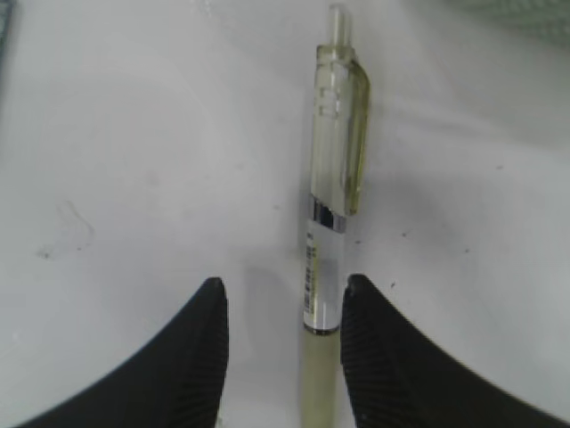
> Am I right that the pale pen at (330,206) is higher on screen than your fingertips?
yes
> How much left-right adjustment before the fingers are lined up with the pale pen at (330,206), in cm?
1.5 right
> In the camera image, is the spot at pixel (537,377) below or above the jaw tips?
below
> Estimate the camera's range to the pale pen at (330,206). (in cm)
12.8
